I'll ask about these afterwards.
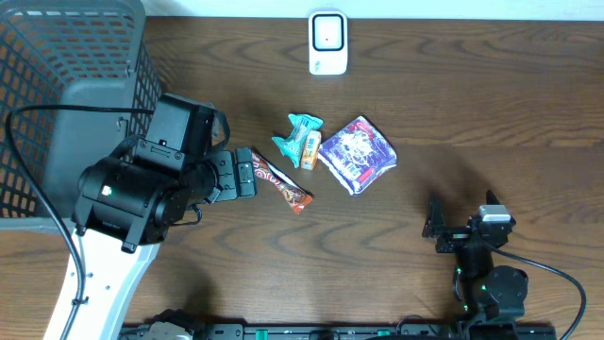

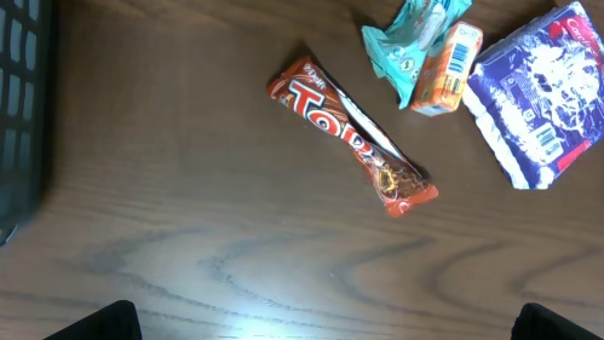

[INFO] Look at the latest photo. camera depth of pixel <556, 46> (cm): 32.8
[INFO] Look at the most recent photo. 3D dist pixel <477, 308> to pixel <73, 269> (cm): 38.2
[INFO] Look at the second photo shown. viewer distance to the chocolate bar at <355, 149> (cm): 34.6
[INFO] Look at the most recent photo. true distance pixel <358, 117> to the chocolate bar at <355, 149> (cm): 3.3
